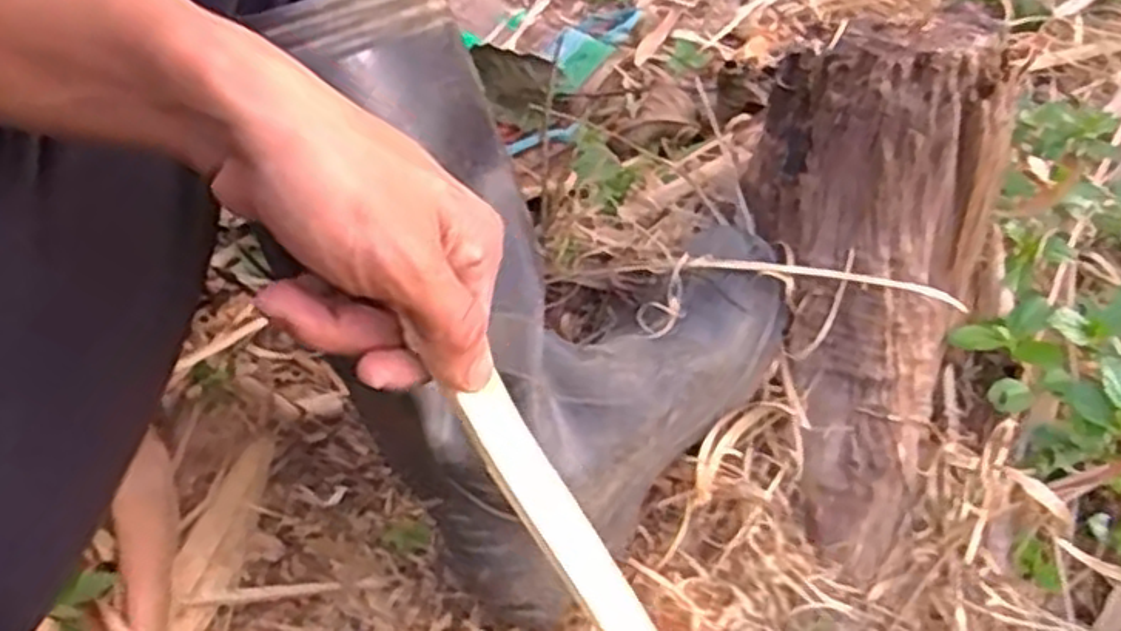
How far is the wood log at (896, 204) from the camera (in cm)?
56.6
